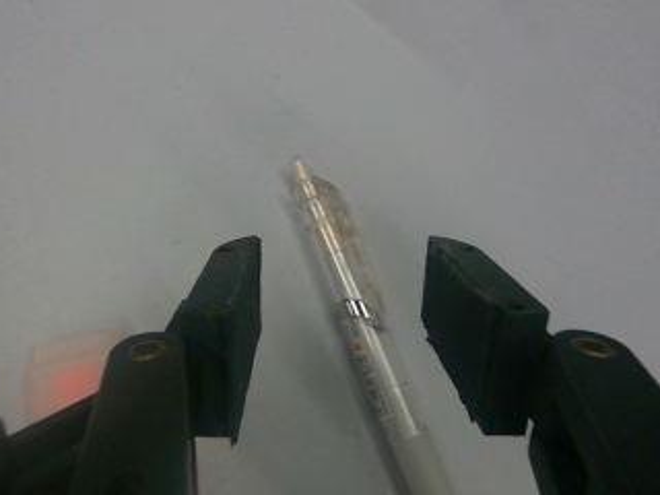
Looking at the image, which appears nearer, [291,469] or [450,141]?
[291,469]

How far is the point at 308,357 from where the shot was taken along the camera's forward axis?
0.141 metres

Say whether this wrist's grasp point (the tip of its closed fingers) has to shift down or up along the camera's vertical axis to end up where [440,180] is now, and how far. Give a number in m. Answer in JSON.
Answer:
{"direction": "up", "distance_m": 0.032}

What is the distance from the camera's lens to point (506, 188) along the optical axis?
0.178 meters

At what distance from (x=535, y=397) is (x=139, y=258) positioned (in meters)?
0.118

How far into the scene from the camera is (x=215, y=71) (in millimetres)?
173

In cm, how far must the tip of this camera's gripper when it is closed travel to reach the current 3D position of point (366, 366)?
4.4

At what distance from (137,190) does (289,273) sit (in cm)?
6.0

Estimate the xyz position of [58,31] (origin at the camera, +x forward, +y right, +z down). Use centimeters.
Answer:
(16.7, -10.5, -8.4)

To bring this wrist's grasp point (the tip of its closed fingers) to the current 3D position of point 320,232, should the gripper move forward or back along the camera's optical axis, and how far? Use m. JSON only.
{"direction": "forward", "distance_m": 0.044}

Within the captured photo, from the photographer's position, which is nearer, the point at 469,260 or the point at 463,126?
the point at 469,260

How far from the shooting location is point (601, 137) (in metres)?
0.197

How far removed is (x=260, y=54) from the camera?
0.591ft

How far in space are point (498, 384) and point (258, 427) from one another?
0.078 m

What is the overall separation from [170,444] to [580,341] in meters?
0.063

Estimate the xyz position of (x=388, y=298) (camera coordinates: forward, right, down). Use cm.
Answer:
(15.3, 2.0, 1.7)

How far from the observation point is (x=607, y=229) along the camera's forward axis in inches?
7.06

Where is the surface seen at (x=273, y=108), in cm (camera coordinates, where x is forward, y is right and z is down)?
(17.2, -2.2, -5.4)

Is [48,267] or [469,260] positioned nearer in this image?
[469,260]

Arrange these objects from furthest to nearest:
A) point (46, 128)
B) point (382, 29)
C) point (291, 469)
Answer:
1. point (382, 29)
2. point (46, 128)
3. point (291, 469)

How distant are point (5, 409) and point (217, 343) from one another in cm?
9.1

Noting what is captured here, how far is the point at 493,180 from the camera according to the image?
17.8 cm

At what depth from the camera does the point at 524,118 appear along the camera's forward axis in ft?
0.632

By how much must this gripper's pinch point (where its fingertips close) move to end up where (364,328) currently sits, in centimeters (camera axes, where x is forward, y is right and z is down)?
(3.4, 0.9, 2.0)

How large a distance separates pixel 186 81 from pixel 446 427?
153 millimetres

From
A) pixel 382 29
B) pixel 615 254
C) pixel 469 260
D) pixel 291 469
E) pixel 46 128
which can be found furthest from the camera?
pixel 382 29

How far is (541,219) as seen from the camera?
0.175m
